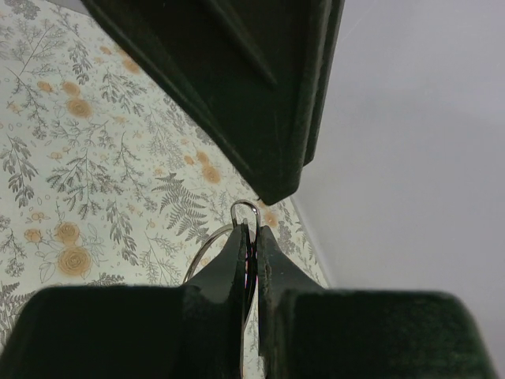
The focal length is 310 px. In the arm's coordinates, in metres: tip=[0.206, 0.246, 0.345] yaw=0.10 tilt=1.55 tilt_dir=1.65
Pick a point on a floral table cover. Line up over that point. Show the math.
Floral table cover: at (116, 187)
Going straight down, the gripper lands at: (69, 346)
Gap right in the image ≈ -0.010 m (measured parallel to the ground, though from here the point appears right of the landing spot)
Gap up in the image ≈ 0.230 m
Image right, in the arm's axes = (cos(yaw), sin(yaw)) = (cos(0.10), sin(0.10)) = (0.995, 0.100)
Image up, in the arm's axes = (-sin(yaw), cos(yaw)) = (-0.100, 0.995)
Move = gap right · image right + gap up · image up = -0.010 · (0.995, 0.100) + 0.230 · (-0.100, 0.995) = (-0.033, 0.228) m
New position = tip + move = (0.206, 0.246) + (-0.033, 0.228) = (0.173, 0.474) m
Distance to move = √((-0.033)² + 0.228²) = 0.230 m
Already lined up (within 0.02 m)? 0.230 ≥ 0.02, so no
